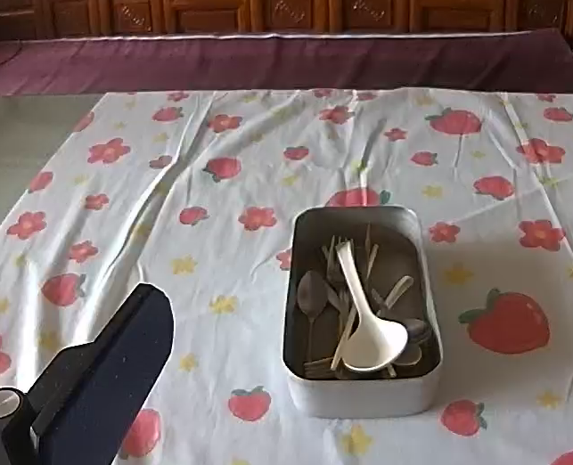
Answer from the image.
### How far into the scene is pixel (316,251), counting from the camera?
22.3 in

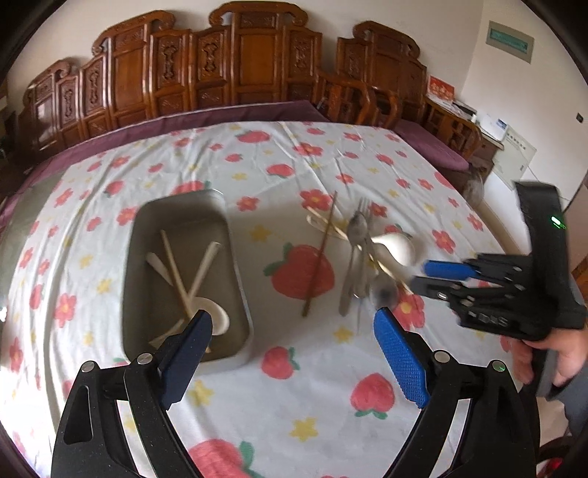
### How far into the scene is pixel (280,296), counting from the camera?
9.8 in

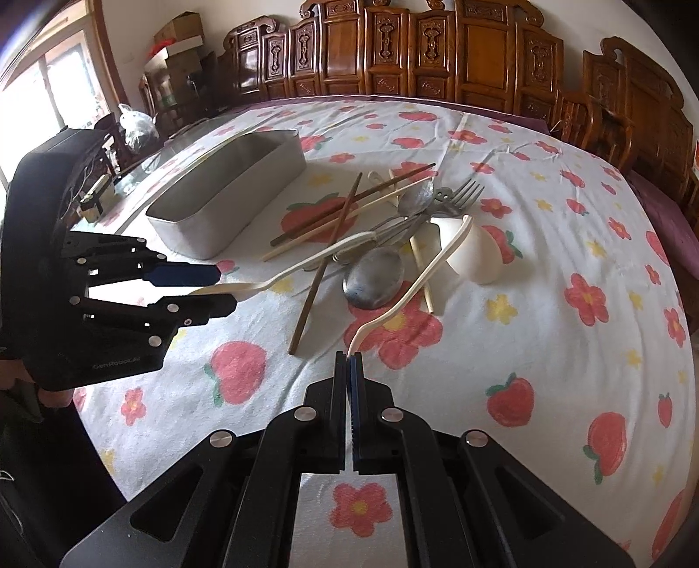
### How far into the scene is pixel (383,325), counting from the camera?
7.2 in

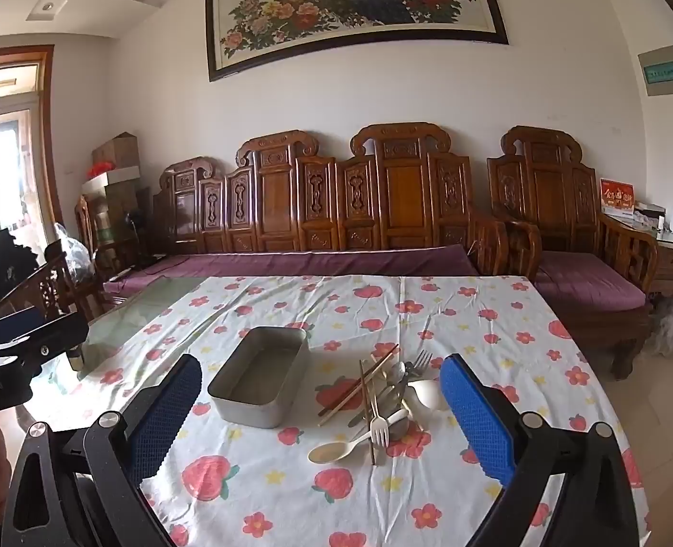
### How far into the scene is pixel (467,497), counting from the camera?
9.8 in

